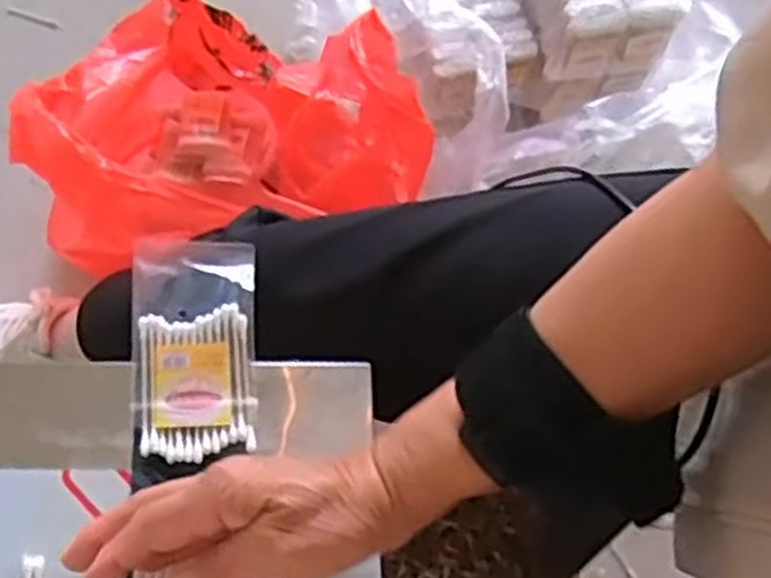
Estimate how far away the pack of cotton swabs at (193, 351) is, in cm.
47.0
